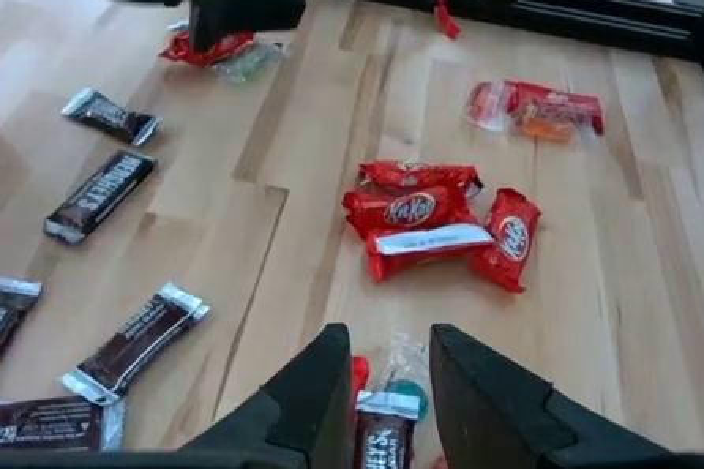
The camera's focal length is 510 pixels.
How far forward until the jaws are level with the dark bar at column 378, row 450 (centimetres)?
That'd be 9.9 centimeters.
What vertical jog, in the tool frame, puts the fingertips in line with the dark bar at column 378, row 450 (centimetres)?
11.4 centimeters down.
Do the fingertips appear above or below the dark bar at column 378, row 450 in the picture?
In the picture, the fingertips are above the dark bar at column 378, row 450.
